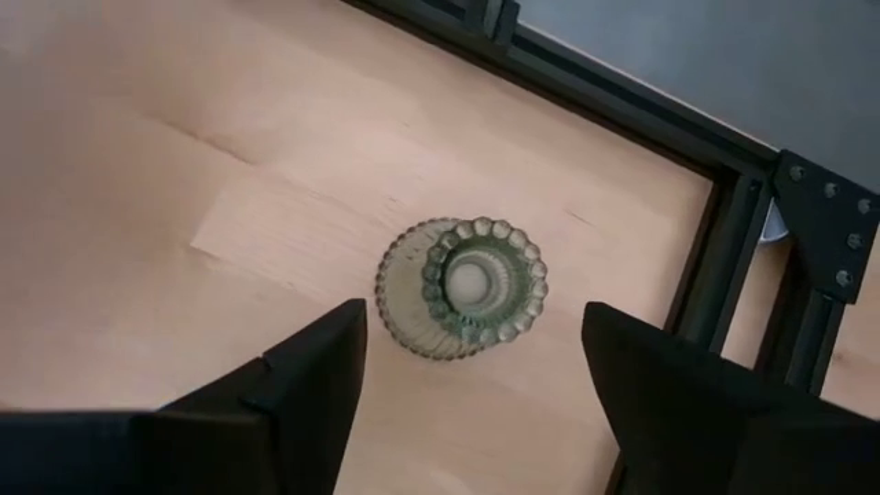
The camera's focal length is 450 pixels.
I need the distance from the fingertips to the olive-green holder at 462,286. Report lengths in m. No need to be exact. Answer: Roughly 0.03 m.
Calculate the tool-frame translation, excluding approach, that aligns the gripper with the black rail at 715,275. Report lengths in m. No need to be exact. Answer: Right 0.13 m, down 0.04 m.
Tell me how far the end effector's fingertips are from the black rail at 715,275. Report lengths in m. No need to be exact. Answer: Roughly 0.17 m.
